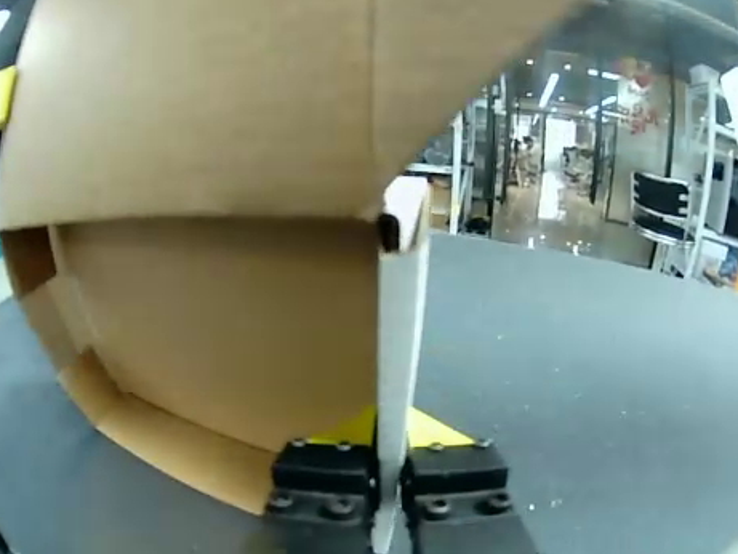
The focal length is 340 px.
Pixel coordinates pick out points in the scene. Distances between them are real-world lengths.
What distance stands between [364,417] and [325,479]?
0.030 m

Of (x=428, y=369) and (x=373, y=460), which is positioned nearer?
(x=373, y=460)

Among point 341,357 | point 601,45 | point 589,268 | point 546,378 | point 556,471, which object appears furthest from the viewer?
point 601,45

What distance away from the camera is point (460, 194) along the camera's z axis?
250.1 centimetres

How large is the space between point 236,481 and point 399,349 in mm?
137

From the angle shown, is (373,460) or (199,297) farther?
(199,297)

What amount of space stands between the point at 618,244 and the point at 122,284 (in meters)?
3.589

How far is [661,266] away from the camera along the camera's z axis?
2044 millimetres

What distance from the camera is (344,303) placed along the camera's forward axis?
0.095m

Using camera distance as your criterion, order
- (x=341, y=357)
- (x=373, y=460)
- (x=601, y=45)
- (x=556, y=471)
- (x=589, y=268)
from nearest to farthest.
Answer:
1. (x=373, y=460)
2. (x=341, y=357)
3. (x=556, y=471)
4. (x=589, y=268)
5. (x=601, y=45)

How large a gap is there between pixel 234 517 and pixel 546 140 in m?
3.790

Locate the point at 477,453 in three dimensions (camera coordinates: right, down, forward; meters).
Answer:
(0.026, 0.044, 0.072)

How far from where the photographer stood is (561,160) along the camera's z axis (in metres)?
2.945

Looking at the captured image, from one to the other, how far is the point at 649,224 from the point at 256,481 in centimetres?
185.3

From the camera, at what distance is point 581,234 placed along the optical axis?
9.507 ft

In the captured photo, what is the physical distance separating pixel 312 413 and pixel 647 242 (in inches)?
138.17

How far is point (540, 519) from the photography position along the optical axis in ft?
0.368

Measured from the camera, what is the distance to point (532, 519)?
0.114 meters

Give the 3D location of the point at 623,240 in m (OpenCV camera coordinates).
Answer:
(2.469, -0.355, 2.572)

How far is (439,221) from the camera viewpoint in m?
2.671

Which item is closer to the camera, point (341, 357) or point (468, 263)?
point (341, 357)

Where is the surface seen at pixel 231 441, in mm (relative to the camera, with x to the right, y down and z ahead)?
(-76, 89, 156)

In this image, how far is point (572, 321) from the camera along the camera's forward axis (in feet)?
0.907
